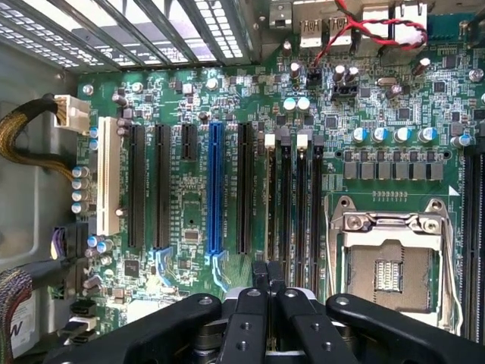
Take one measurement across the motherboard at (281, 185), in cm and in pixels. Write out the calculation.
Real span ≈ 27.1 cm
Endpoints: (73, 186), (465, 185)
Apparent span = √((465 − 73)² + (186 − 185)²) = 392 px
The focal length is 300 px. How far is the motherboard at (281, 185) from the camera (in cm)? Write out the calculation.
Depth = focal length × real span / apparent span = 300 × 27.1 / 392 = 20.7 cm
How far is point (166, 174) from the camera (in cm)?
21.8
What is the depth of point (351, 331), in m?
0.097
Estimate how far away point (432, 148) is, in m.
0.189
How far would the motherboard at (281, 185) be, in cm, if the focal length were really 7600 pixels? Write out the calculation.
Depth = focal length × real span / apparent span = 7600 × 27.1 / 392 = 525.4 cm
